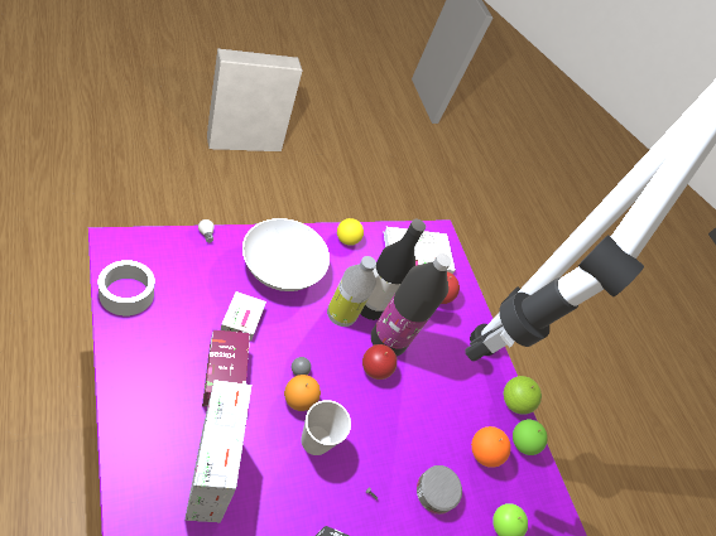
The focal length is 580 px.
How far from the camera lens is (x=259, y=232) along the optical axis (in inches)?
51.74

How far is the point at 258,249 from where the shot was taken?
1319 mm

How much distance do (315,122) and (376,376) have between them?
1770 mm

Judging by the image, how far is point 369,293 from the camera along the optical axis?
3.913ft

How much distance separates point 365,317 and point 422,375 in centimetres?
18.2

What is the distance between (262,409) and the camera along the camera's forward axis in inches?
44.39

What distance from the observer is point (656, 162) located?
908 mm

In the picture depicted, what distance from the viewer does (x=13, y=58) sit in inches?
94.10

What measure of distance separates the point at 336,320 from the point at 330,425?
24.3 centimetres

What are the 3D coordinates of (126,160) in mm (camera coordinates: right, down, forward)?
(-865, -404, 2261)

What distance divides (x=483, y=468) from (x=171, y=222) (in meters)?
1.467

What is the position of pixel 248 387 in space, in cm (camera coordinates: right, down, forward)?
(-17.1, 18.9, 92.8)

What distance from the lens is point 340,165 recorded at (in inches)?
101.93

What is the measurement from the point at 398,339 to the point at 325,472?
0.301 meters

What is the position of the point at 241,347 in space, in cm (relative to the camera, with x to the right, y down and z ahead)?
(-21.8, 15.1, 111.5)

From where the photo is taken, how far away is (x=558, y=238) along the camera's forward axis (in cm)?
274.8

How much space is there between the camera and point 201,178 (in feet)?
7.599

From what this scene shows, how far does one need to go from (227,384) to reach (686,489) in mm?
2006
